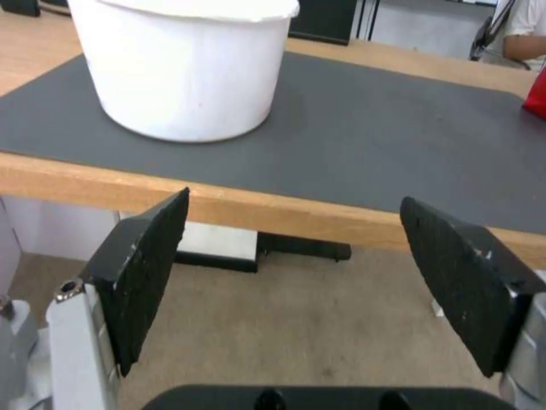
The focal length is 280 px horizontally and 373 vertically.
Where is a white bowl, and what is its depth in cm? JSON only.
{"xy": [182, 62], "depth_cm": 22.3}
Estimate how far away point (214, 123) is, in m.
0.266
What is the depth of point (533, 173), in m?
0.329
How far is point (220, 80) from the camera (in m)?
0.243
